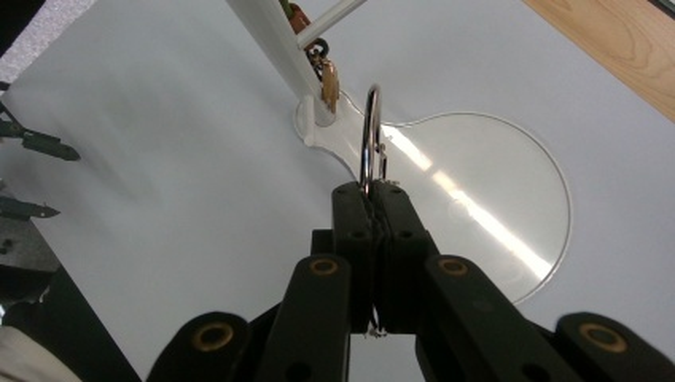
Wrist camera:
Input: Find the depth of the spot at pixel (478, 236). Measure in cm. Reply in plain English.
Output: The camera sees the spot at pixel (478, 236) at a depth of 28.7 cm.
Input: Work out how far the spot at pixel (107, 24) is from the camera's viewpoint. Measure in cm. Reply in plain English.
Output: Measured from the camera, the spot at pixel (107, 24) is 37.8 cm away.
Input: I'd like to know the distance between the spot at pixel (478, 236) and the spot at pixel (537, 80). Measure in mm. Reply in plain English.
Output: The spot at pixel (478, 236) and the spot at pixel (537, 80) are 146 mm apart.
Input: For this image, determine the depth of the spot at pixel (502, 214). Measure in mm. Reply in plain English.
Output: Seen from the camera, the spot at pixel (502, 214) lies at a depth of 287 mm.
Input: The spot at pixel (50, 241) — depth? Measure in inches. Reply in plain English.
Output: Seen from the camera, the spot at pixel (50, 241) lies at a depth of 14.4 in.
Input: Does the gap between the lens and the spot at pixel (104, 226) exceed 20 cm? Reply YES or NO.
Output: YES
